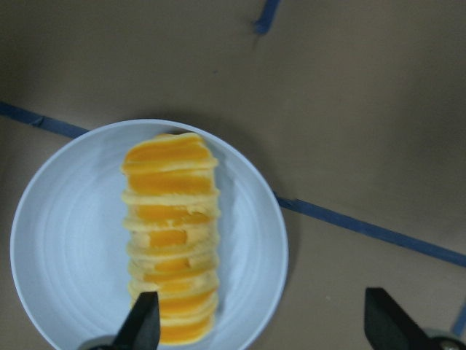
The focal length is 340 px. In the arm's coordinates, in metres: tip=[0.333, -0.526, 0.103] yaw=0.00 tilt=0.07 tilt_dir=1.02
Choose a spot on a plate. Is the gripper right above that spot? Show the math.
Plate: at (70, 238)
Going straight down, the gripper lands at: (246, 243)
Offset right in the image ≈ -0.136 m
Offset up in the image ≈ 0.007 m
Image right, in the arm's axes = (cos(yaw), sin(yaw)) = (cos(0.00), sin(0.00)) = (1.000, 0.000)
Image up, in the arm's axes = (-sin(yaw), cos(yaw)) = (0.000, 1.000)
Move = offset right * image right + offset up * image up = -0.136 * (1.000, 0.000) + 0.007 * (0.000, 1.000) = (-0.136, 0.007) m
New position = tip + move = (0.333, -0.526) + (-0.136, 0.007) = (0.197, -0.519) m
Length of the move = sqrt((-0.136)^2 + 0.007^2) = 0.136 m
Lined up (within 0.02 m)? 0.136 >= 0.02, so no
